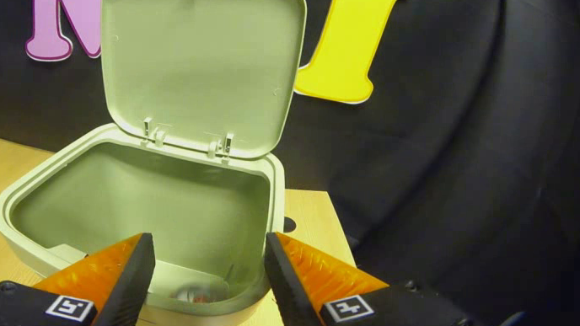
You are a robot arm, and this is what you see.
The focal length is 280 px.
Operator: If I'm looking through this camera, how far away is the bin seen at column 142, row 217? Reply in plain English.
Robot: The camera is separated from the bin seen at column 142, row 217 by 341 mm.
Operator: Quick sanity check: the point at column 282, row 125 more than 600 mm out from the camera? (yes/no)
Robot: no
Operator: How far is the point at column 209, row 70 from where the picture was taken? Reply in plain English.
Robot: The depth at the point at column 209, row 70 is 219 mm.
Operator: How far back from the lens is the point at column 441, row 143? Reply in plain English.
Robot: From where the picture was taken, the point at column 441, row 143 is about 575 mm away.
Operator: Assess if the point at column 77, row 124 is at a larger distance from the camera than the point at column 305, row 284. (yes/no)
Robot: yes
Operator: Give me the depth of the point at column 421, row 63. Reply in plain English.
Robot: In camera coordinates, the point at column 421, row 63 has a depth of 431 mm.
